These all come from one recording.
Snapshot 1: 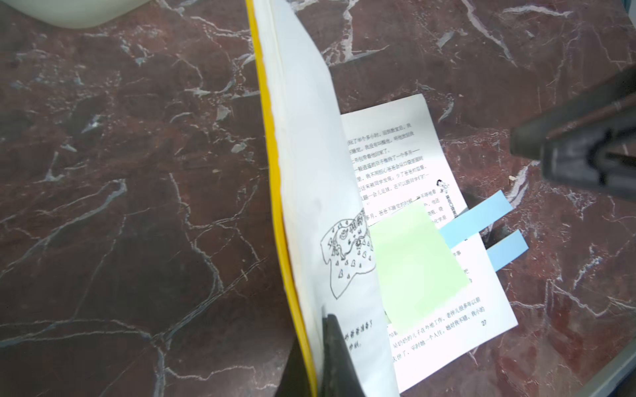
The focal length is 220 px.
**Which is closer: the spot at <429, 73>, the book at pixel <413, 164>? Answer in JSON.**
{"result": "book at pixel <413, 164>"}

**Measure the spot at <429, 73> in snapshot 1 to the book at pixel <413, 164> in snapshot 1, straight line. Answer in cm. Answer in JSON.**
{"result_cm": 11.5}

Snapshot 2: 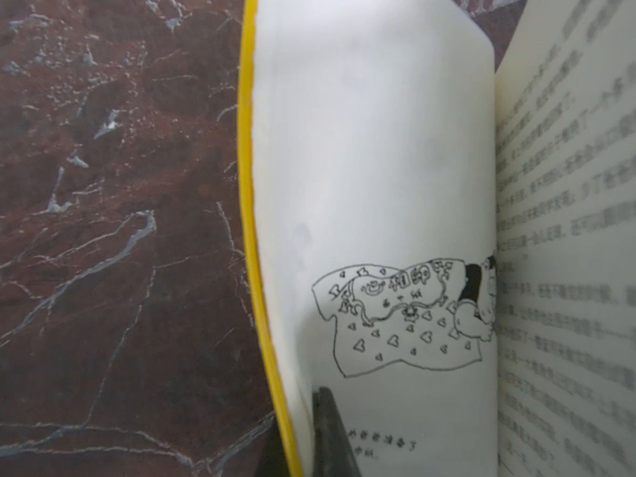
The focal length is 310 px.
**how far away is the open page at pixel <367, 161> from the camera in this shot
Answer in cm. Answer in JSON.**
{"result_cm": 10.1}

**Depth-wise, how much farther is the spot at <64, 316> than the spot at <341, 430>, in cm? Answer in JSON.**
{"result_cm": 6.2}

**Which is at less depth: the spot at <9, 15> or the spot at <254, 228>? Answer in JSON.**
{"result": "spot at <254, 228>"}

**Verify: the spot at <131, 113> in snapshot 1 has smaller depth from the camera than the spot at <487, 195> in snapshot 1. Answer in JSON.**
{"result": true}

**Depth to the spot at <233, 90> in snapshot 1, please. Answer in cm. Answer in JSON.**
{"result_cm": 19.5}

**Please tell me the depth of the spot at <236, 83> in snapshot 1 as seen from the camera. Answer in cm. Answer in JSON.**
{"result_cm": 19.6}

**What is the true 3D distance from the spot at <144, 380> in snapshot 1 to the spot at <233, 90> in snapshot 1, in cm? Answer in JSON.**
{"result_cm": 21.2}

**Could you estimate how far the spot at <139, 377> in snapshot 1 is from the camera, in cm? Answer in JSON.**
{"result_cm": 14.9}

